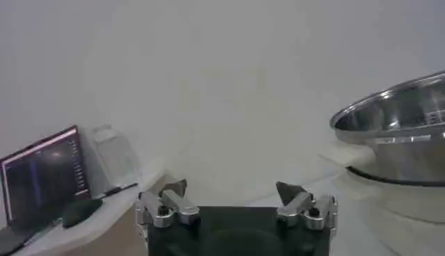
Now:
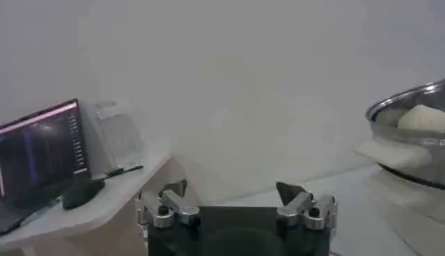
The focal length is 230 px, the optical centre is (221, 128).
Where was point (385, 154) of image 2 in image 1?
[339, 155]
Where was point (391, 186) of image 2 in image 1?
[351, 184]
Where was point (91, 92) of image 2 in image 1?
[89, 118]
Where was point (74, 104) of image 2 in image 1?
[74, 130]
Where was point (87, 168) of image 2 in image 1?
[87, 189]
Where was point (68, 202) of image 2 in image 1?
[67, 220]
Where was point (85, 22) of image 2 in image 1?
[81, 55]
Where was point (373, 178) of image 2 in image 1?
[339, 178]
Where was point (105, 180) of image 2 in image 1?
[103, 199]
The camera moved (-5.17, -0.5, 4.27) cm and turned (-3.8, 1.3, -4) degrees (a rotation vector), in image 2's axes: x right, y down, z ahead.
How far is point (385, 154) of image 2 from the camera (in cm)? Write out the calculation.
Match in image 1: (339, 155)
Lens distortion: small
Corrected for the turn = (339, 155) rotated by (3.8, -1.3, 4) degrees = (330, 147)
Disparity in x = 330 - 385 = -55 px
Pixels from centre = 330 - 221 = 109 px
Depth = (focal length * move right - pixels from centre * move ahead) / disparity = (230 * (-5.17) - 109 * 4.27) / (-55) = (-1189.1 - 465.43) / (-55) = -1654.53 / (-55) = 30.1 cm
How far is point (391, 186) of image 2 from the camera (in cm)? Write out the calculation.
Match in image 1: (351, 184)
Lens distortion: small
Corrected for the turn = (351, 184) rotated by (3.8, -1.3, 4) degrees = (339, 176)
Disparity in x = 339 - 391 = -52 px
Pixels from centre = 339 - 221 = 118 px
Depth = (focal length * move right - pixels from centre * move ahead) / disparity = (230 * (-5.17) - 118 * 4.27) / (-52) = (-1189.1 - 503.86) / (-52) = -1692.96 / (-52) = 32.6 cm
